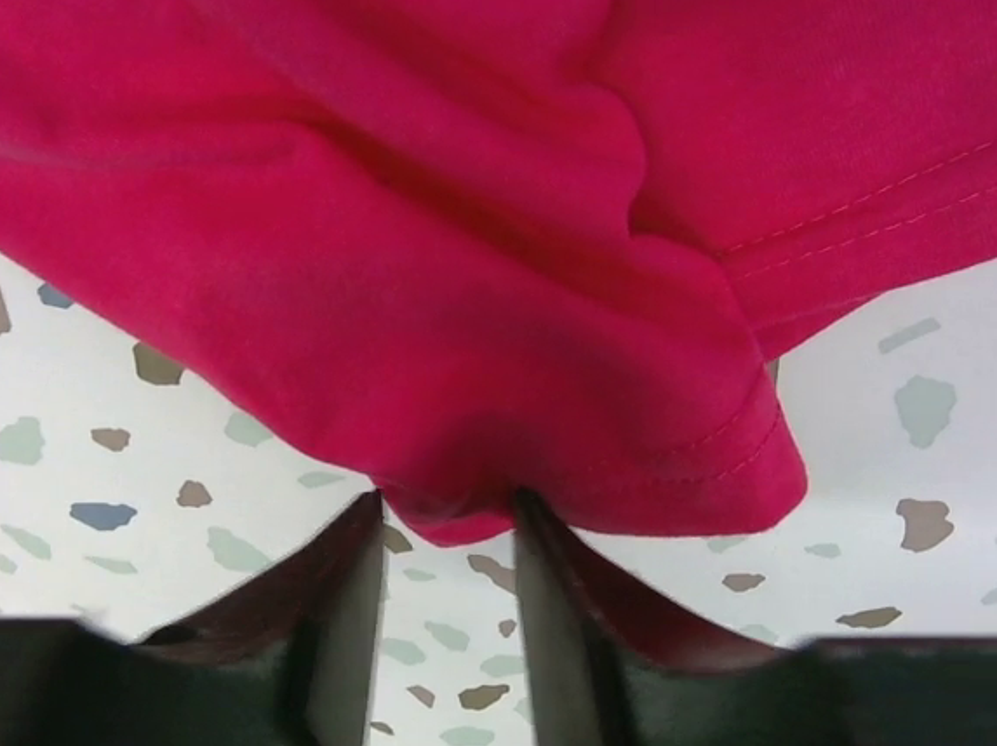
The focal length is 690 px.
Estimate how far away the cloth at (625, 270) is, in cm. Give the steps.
Real span: about 15.0 cm
Edge pixels: (33, 270), (952, 270)
Apparent span = 952 - 33 = 919 px
Distance from the camera = focal length * real span / apparent span = 690 * 15.0 / 919 = 11.3 cm
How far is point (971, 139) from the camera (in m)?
0.097
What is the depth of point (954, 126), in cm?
9.6
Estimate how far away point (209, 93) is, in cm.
9.9
